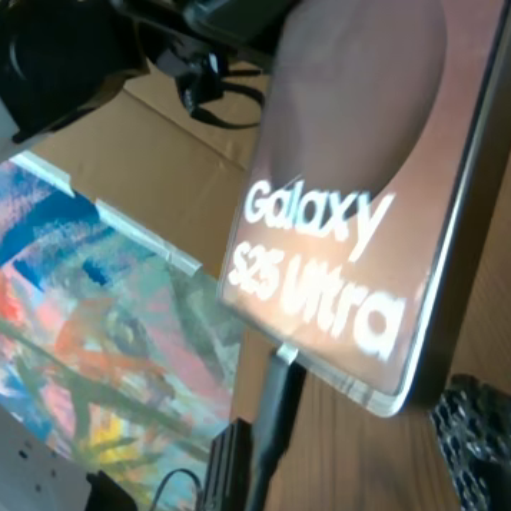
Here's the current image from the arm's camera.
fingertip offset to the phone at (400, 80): Right by 4.2 cm, up by 6.5 cm, forward by 2.6 cm.
